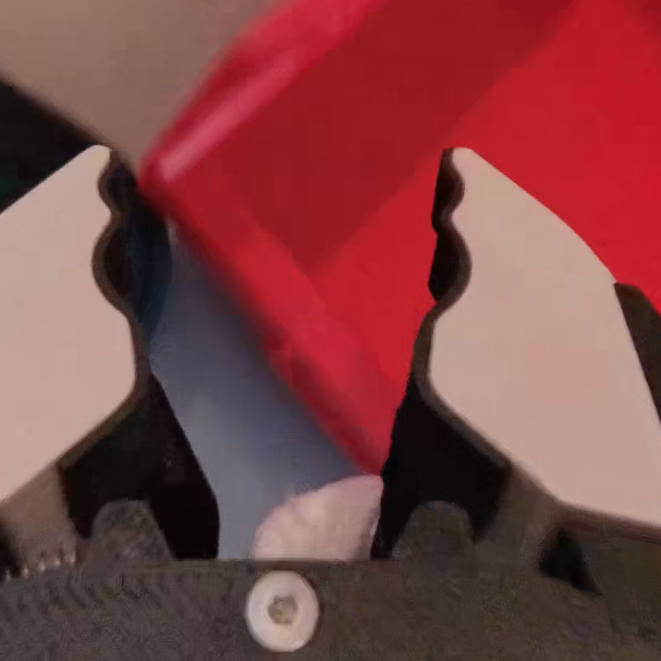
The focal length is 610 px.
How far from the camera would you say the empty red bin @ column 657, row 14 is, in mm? The empty red bin @ column 657, row 14 sits about 301 mm away.
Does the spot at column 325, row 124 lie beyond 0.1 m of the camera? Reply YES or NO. YES
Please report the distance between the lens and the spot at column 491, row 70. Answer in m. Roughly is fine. About 0.26 m.
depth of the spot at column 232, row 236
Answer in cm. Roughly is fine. That's 15 cm.
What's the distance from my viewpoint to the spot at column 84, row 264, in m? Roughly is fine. The depth is 0.09 m.
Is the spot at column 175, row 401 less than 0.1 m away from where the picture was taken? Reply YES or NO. NO
